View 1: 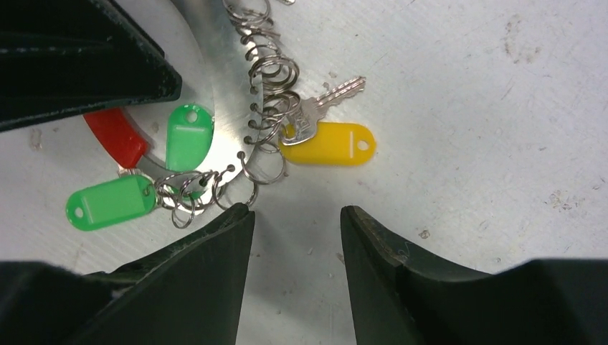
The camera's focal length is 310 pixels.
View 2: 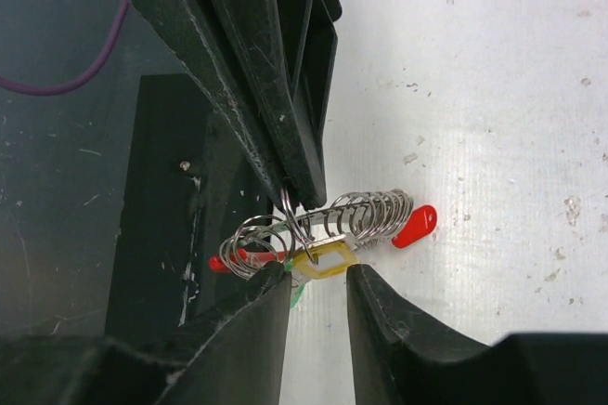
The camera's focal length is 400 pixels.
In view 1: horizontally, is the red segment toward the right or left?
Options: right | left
left
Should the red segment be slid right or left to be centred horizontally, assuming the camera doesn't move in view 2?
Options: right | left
left
